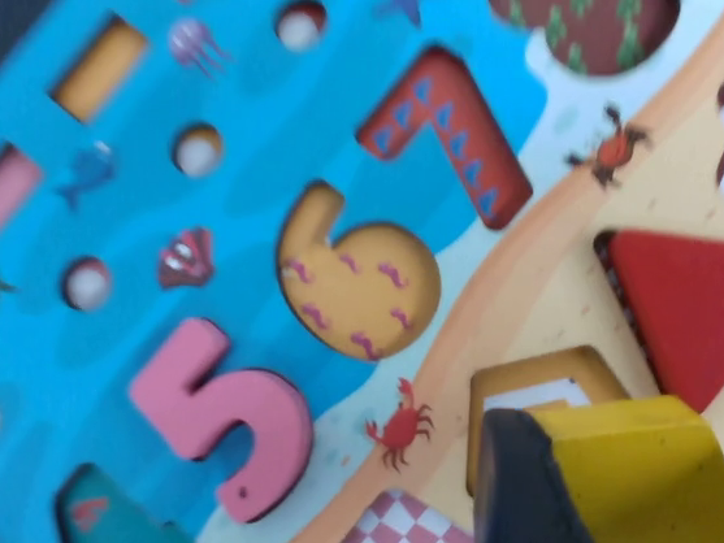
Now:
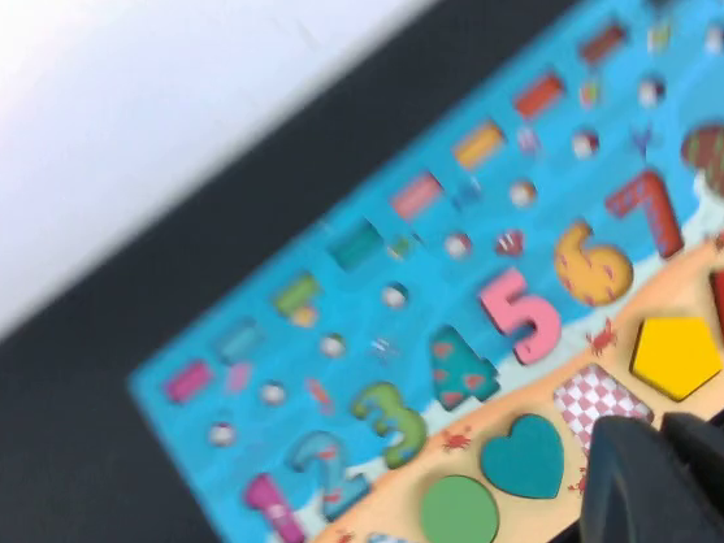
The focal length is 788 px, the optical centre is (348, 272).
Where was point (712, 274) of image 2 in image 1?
[602, 240]
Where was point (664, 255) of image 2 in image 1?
[494, 219]
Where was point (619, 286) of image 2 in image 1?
[417, 303]
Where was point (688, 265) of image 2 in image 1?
[547, 231]
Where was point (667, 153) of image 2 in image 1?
[462, 9]
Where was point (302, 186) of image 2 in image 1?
out of view
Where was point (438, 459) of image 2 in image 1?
out of view
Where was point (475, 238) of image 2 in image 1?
[115, 261]
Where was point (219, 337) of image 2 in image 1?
out of view
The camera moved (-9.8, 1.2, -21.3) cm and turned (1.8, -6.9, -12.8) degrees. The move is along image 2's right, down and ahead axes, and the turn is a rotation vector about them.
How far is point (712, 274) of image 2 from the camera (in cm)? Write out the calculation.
In image 1: (602, 240)
Lens distortion: small
With the camera's turn undone = (602, 240) rotated by (-1.8, 6.9, 12.8) degrees = (709, 334)
Disparity in y = 334 - 274 = 60 px
Pixels from centre = 334 - 272 = 62 px
Depth = (focal length × move down - pixels from centre × move ahead) / disparity = (788 × 1.2 - 62 × (-21.3)) / 60 = (945.6 - (-1320.6)) / 60 = 2266.2 / 60 = 37.8 cm
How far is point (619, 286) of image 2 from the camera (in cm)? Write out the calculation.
In image 1: (417, 303)
Lens distortion: small
With the camera's turn undone = (417, 303) rotated by (-1.8, 6.9, 12.8) degrees = (502, 354)
Disparity in x = 502 - 619 = -117 px
Pixels from centre = 502 - 348 = 154 px
Depth = (focal length × move right - pixels from centre × move ahead) / disparity = (788 × (-9.8) - 154 × (-21.3)) / (-117) = (-7722.4 - (-3280.2)) / (-117) = -4442.2 / (-117) = 38.0 cm
